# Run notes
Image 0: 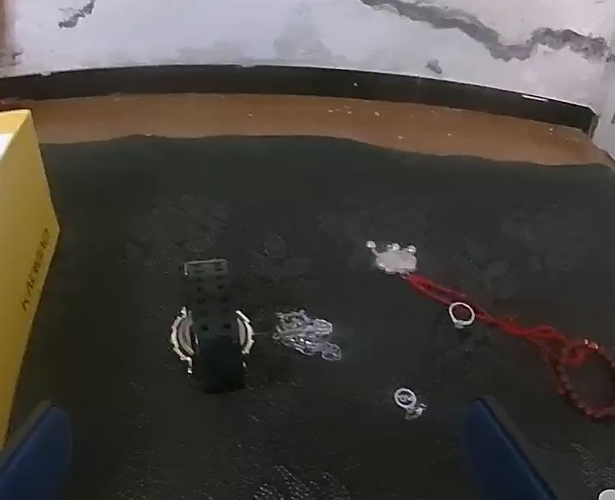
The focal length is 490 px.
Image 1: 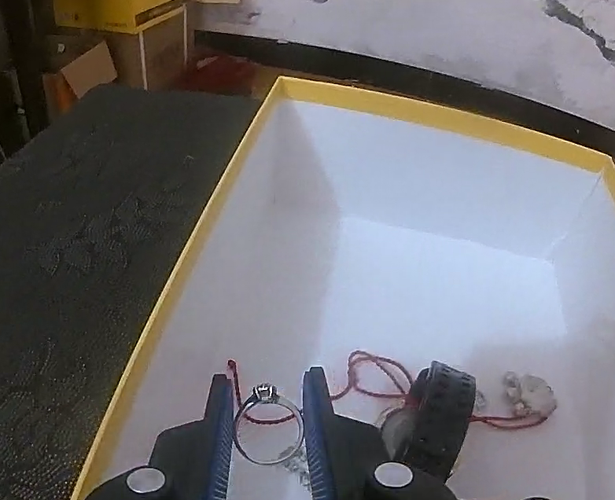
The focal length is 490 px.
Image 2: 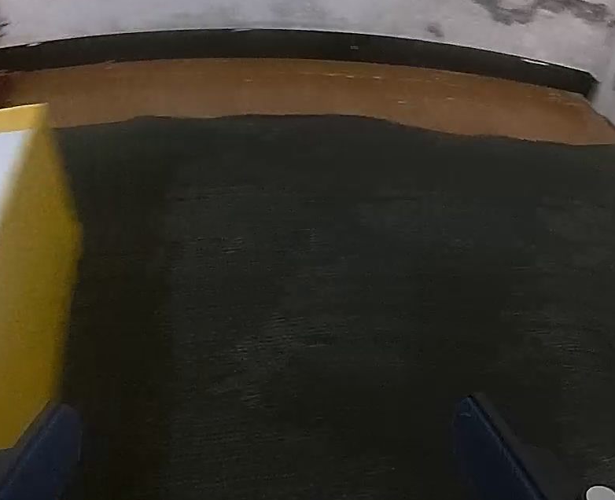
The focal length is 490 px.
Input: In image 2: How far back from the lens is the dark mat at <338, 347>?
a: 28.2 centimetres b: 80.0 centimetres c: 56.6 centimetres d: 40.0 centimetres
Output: a
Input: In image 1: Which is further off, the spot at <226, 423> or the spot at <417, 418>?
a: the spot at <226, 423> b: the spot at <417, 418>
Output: b
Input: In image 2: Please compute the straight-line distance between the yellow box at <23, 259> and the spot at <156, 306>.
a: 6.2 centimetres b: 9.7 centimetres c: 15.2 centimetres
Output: b
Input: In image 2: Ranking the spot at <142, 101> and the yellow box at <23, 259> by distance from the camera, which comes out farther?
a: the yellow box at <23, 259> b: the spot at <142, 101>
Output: b
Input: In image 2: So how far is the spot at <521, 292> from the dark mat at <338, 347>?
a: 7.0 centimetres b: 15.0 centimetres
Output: b
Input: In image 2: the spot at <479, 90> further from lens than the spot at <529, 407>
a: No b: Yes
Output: b
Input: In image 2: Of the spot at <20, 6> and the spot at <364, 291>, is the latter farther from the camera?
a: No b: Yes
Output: a
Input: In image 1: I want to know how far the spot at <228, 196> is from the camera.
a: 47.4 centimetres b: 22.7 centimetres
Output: b
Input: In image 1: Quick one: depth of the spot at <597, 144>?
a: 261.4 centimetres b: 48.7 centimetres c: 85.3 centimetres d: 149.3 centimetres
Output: d
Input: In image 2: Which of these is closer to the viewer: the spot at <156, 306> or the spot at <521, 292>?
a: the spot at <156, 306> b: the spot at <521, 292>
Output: a
